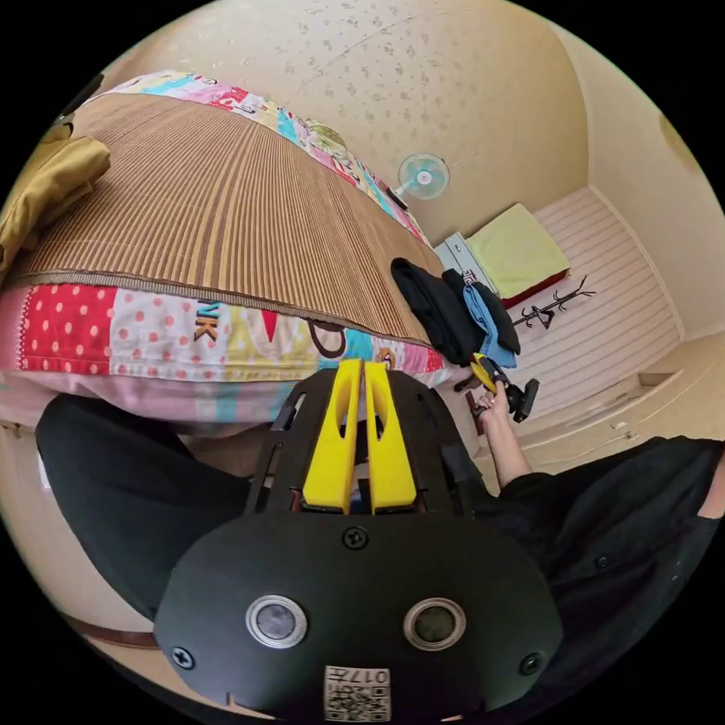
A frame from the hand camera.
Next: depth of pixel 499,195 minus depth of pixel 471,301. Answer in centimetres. 99.4 cm
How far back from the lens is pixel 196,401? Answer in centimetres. 24.7 cm
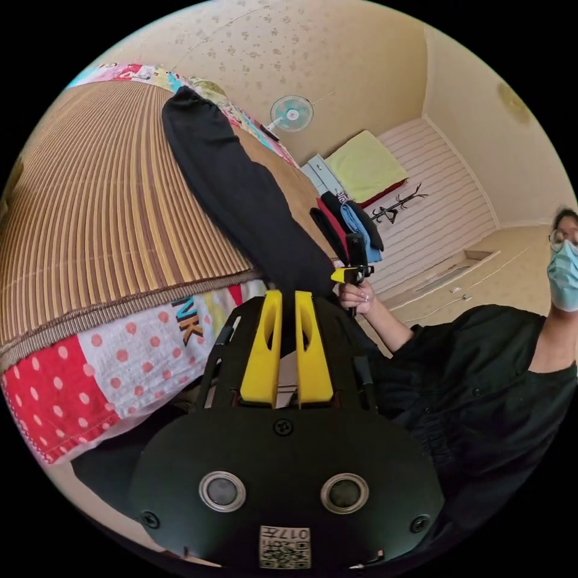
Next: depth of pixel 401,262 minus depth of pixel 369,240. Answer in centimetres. 181.6 cm
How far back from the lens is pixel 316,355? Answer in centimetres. 7.7 cm
